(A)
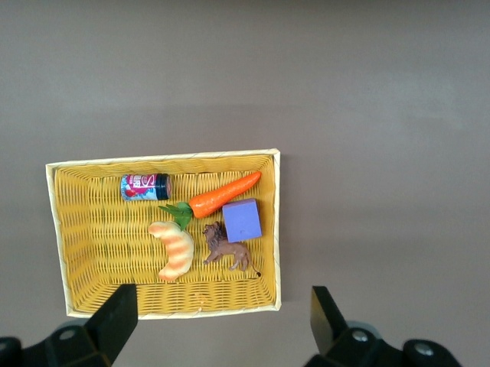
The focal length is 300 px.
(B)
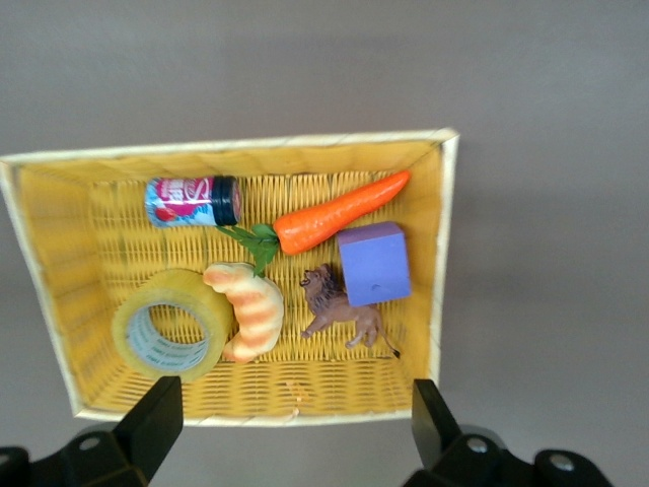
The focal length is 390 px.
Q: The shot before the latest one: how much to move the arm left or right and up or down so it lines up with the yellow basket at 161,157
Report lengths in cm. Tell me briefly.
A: 12.7 centimetres left and 6.6 centimetres up, roughly.
